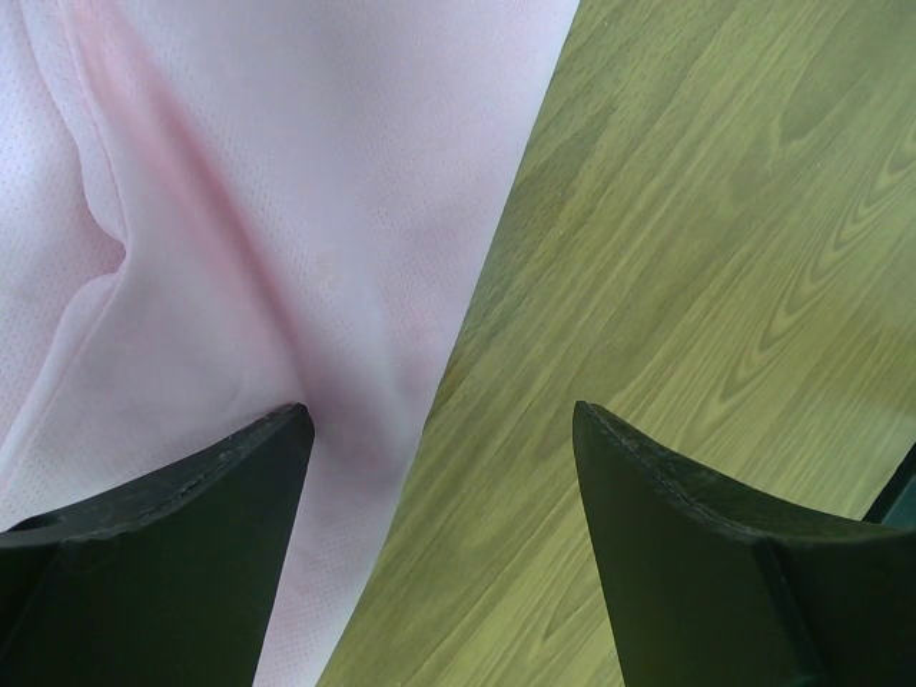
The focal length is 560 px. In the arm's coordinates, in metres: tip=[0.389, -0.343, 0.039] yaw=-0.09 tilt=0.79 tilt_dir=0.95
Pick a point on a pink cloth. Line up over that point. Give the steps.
Pink cloth: pixel (252, 192)
Spot straight below the gripper: (418, 397)
Offset right in the picture: about -0.042 m
Offset up in the picture: about 0.056 m
Picture right, in the arm's axes = (cos(yaw), sin(yaw)) = (cos(-0.09), sin(-0.09)) = (0.996, -0.090)
Picture up, in the arm's axes = (-sin(yaw), cos(yaw)) = (0.090, 0.996)
Move = offset right * picture right + offset up * picture up = -0.042 * (0.996, -0.090) + 0.056 * (0.090, 0.996) = (-0.037, 0.060) m
Goal = tip + move = (0.389, -0.343) + (-0.037, 0.060) = (0.352, -0.283) m
Length of the move = sqrt((-0.037)^2 + 0.060^2) = 0.070 m
Lined up before moving (within 0.02 m)? 0.070 >= 0.02, so no
